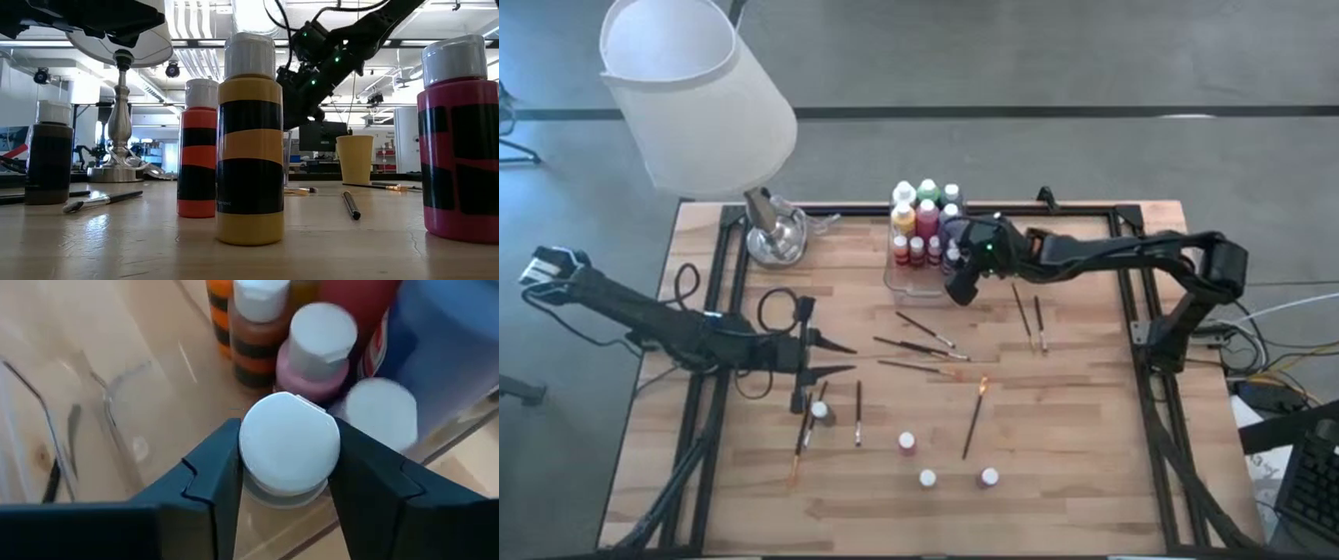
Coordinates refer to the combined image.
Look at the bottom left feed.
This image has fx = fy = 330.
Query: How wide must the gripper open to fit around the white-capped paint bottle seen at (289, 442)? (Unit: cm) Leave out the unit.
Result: 2.6
